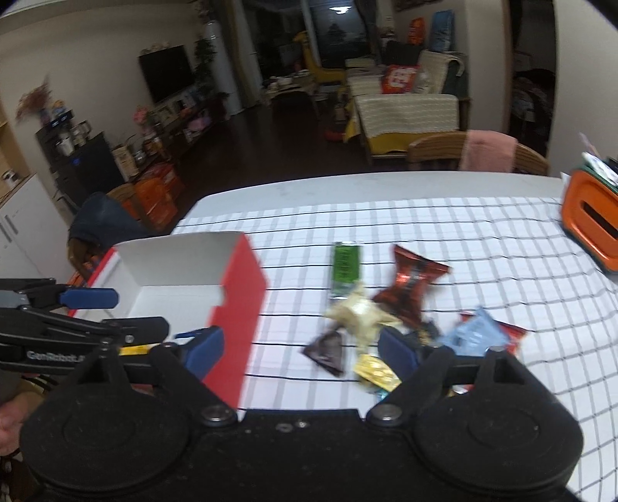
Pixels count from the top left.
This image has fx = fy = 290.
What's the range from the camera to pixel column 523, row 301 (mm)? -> 327 mm
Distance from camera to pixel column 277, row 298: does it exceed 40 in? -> nope
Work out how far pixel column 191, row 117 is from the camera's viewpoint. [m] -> 3.227 m
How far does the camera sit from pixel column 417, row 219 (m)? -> 0.490 m
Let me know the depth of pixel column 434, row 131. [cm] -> 170.8 cm
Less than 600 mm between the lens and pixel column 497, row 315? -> yep
